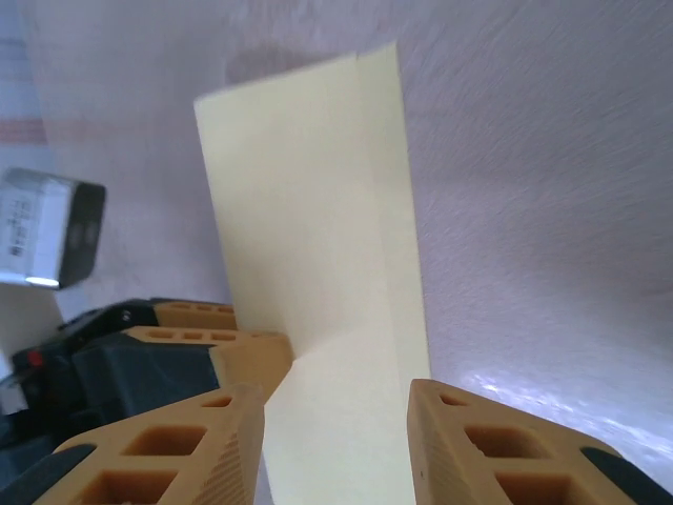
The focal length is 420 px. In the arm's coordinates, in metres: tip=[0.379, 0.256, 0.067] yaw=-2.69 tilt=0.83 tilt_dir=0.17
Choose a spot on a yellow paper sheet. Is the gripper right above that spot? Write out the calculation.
Yellow paper sheet: at (305, 146)
Where the gripper would land: (465, 326)
Offset right in the image ≈ -0.070 m
Offset up in the image ≈ 0.055 m
Image right, in the arm's axes = (cos(yaw), sin(yaw)) = (cos(-2.69), sin(-2.69)) = (-0.900, -0.436)
Image up, in the arm's axes = (-sin(yaw), cos(yaw)) = (0.436, -0.900)
Move = offset right × image right + offset up × image up = -0.070 × (-0.900, -0.436) + 0.055 × (0.436, -0.900) = (0.087, -0.019) m
Goal = tip + move = (0.379, 0.256) + (0.087, -0.019) = (0.466, 0.237) m
Distance to move = √(0.087² + (-0.019)²) = 0.089 m
Lined up (within 0.02 m)? 0.089 ≥ 0.02, so no
